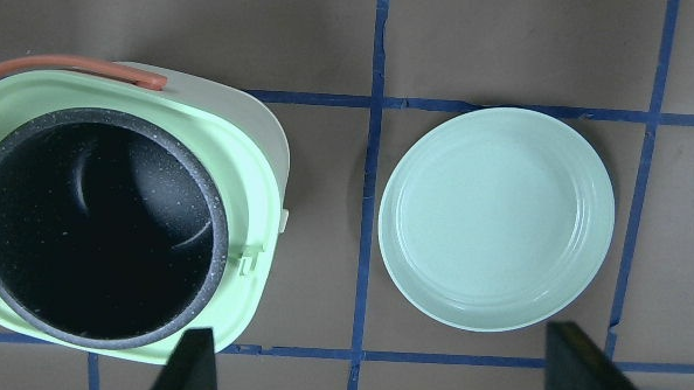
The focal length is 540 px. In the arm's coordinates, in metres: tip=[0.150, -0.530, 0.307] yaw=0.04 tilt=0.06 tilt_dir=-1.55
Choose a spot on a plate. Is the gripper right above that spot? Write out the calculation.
Plate: pixel (495, 216)
Going straight down, the gripper lands at: (352, 153)
Error right in the picture ≈ 0.125 m
Error up in the picture ≈ -0.057 m
Picture right, in the arm's axes = (cos(yaw), sin(yaw)) = (cos(0.04), sin(0.04)) = (0.999, 0.040)
Picture up, in the arm's axes = (-sin(yaw), cos(yaw)) = (-0.040, 0.999)
Move = error right × picture right + error up × picture up = 0.125 × (0.999, 0.040) + (-0.057) × (-0.040, 0.999) = (0.127, -0.052) m
New position = tip + move = (0.150, -0.530) + (0.127, -0.052) = (0.277, -0.582) m
Distance to move = √(0.127² + (-0.052)²) = 0.137 m
Lined up (within 0.02 m)? 0.137 ≥ 0.02, so no
